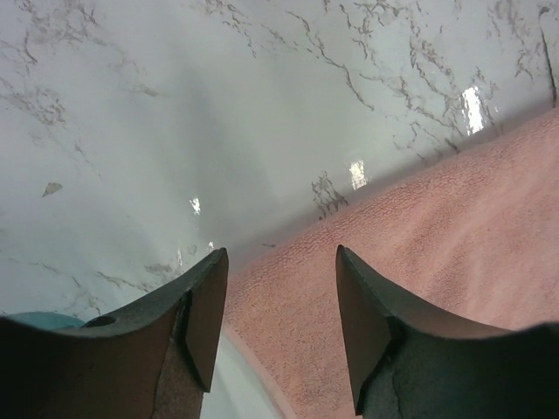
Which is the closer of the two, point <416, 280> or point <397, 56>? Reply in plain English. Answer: Point <397, 56> is nearer.
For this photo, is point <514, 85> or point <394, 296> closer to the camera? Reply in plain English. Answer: Point <394, 296> is closer to the camera.
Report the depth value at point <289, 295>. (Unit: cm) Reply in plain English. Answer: Depth: 21.8 centimeters.
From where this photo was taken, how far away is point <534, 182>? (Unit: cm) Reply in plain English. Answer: I'd estimate 22.1 centimeters.
